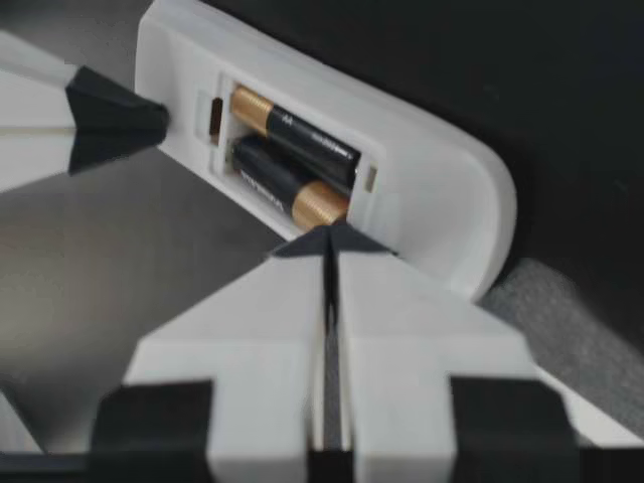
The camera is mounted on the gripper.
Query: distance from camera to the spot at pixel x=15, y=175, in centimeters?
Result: 18.4 centimeters
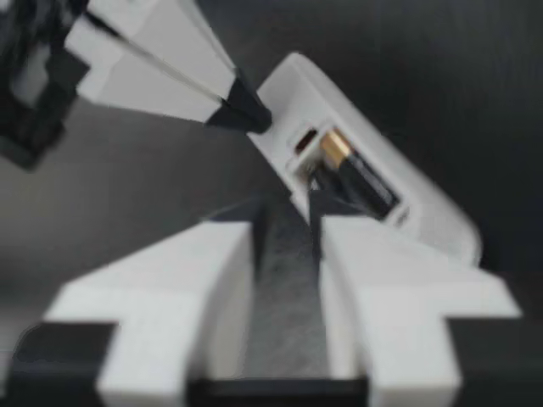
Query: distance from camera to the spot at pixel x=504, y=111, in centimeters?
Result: 21.9 centimeters
